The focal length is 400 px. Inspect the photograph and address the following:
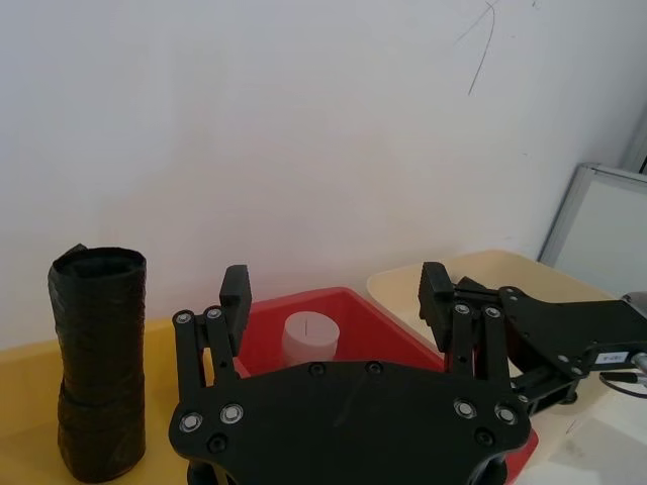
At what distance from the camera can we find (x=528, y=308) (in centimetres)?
27.4

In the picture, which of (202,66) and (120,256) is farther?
(202,66)

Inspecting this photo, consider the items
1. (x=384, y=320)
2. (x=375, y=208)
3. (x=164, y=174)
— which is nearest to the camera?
(x=164, y=174)

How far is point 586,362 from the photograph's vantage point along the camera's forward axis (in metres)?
0.246

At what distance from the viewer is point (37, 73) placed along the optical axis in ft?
0.855

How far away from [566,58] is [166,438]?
74.5cm

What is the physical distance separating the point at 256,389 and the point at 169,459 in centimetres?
26.5

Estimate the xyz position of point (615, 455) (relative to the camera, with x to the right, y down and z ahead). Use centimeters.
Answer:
(33.4, 24.1, 45.1)

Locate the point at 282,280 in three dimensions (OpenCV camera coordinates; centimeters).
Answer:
(-4.7, 4.3, 46.8)

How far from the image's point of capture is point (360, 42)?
1.319 feet

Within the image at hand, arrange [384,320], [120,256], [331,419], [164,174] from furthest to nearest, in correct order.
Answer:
[384,320]
[164,174]
[120,256]
[331,419]

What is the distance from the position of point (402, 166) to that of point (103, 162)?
0.352m

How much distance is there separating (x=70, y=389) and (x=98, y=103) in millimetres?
198

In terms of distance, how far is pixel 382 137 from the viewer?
48.1cm

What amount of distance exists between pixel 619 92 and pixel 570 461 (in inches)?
27.65

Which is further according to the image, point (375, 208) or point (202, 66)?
point (375, 208)

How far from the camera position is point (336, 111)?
42.4 cm

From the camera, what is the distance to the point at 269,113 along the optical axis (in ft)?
1.241

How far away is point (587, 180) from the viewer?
81.3 cm

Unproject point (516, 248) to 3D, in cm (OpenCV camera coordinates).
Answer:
(39.8, 0.8, 81.5)

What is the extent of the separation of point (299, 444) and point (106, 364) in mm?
195

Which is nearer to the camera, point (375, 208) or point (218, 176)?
point (218, 176)

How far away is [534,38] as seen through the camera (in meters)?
0.553
